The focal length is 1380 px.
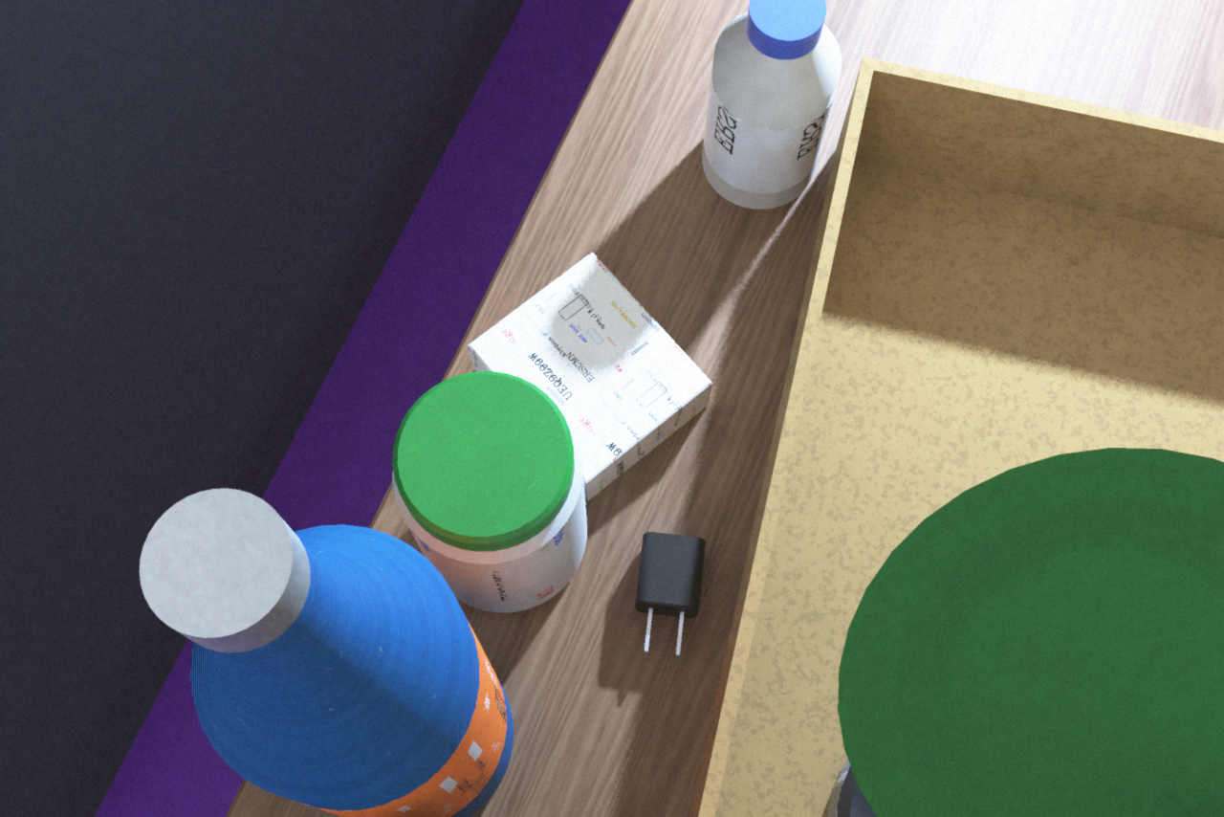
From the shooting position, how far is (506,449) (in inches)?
18.81

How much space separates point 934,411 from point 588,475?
15.5 cm

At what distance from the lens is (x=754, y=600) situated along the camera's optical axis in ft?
1.63

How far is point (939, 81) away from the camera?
1.871ft

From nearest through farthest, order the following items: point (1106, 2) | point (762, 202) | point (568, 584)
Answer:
point (568, 584) < point (762, 202) < point (1106, 2)

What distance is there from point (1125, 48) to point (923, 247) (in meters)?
0.15

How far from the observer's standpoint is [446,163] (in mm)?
1507

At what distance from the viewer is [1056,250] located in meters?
0.62

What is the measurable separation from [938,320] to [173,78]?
564mm

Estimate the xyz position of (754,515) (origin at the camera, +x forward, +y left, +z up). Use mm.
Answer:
(586, -60, -45)

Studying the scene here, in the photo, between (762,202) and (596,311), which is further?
(762,202)

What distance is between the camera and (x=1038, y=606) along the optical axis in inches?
18.59

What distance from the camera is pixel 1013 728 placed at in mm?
488

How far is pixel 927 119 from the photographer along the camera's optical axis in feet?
1.95

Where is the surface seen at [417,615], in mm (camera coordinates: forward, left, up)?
(361, 51, -54)

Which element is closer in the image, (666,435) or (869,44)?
(666,435)

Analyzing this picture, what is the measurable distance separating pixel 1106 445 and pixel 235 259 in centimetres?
74.6

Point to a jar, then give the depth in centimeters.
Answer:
(492,489), 47.3 centimeters
